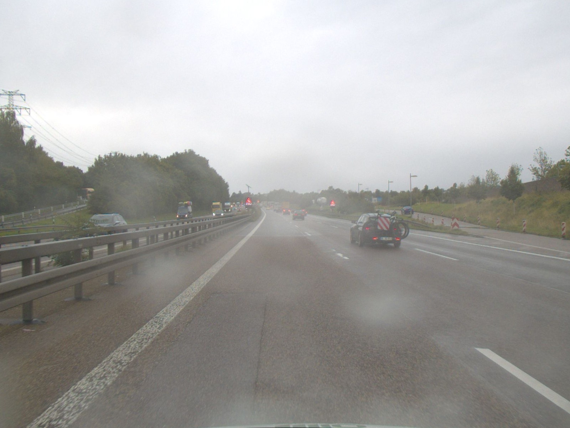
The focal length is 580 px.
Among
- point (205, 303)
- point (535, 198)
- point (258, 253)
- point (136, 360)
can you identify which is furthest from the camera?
point (535, 198)

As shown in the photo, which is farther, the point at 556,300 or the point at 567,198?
the point at 567,198

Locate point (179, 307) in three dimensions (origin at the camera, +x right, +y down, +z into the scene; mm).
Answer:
(-1711, 1433, 9299)

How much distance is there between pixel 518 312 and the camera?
8.82 m

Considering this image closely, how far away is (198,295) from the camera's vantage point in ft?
34.2

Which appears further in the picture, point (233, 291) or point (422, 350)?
point (233, 291)

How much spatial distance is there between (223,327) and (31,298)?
2.38 metres

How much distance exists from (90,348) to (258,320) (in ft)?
8.13

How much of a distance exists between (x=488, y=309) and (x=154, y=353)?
555 centimetres

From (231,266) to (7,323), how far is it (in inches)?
330

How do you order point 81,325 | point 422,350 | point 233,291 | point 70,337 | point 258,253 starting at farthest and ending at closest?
point 258,253
point 233,291
point 81,325
point 70,337
point 422,350

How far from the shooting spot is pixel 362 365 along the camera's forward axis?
19.2 feet

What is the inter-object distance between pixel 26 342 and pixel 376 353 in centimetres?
408

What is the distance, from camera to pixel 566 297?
10462 millimetres

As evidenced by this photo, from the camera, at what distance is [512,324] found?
807cm

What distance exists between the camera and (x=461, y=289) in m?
11.5

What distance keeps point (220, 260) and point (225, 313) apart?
9209 mm

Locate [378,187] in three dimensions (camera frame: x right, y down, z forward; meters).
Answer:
(3.80, -1.01, 23.23)

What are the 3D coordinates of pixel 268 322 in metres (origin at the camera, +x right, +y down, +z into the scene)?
(-0.22, 1.42, 7.89)

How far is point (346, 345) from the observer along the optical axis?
6.62 metres

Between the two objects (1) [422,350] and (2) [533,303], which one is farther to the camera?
(2) [533,303]

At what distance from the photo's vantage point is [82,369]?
5.65m

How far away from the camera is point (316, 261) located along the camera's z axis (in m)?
18.0
